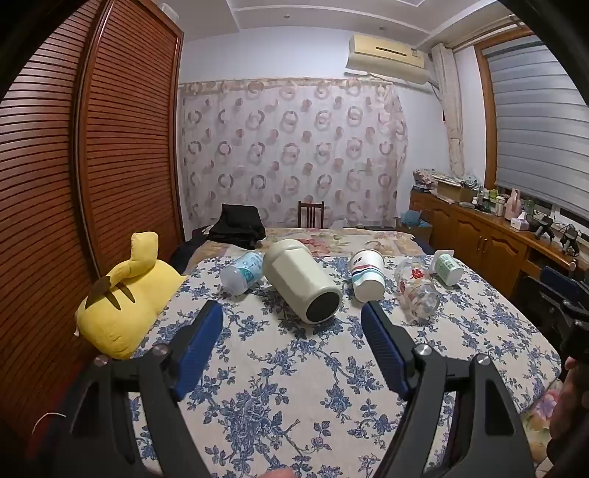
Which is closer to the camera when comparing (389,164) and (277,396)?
(277,396)

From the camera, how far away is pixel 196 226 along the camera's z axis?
2253 millimetres

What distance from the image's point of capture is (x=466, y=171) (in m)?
1.63

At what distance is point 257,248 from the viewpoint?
1278 millimetres

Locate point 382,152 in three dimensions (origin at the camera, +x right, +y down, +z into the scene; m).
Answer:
(0.897, -0.912, 2.001)

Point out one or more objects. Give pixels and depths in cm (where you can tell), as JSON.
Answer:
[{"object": "cream tumbler", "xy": [300, 281], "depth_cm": 31.0}, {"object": "plastic water bottle", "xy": [243, 271]}, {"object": "chair", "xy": [310, 213], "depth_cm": 223.4}, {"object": "small green-and-white cup", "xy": [449, 267], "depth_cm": 38.5}, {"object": "wooden cabinet", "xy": [481, 234], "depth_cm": 117.0}, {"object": "yellow plush toy", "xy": [126, 298], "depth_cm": 48.7}]

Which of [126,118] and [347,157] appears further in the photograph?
[347,157]

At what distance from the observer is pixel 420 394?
48 millimetres

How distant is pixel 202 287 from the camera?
40.4 centimetres

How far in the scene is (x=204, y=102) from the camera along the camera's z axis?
1795mm

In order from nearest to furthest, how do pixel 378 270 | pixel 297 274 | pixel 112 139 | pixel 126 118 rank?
pixel 297 274 < pixel 378 270 < pixel 112 139 < pixel 126 118

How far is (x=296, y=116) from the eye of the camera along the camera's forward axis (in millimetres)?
1905

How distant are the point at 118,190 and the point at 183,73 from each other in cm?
192.1

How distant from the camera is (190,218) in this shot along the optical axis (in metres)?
2.22

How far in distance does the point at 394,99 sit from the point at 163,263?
2.42 metres

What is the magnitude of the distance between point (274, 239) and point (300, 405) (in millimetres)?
1231

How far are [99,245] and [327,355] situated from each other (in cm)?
81.0

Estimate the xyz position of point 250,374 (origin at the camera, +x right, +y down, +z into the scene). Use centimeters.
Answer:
(-4.9, 15.3, 23.0)
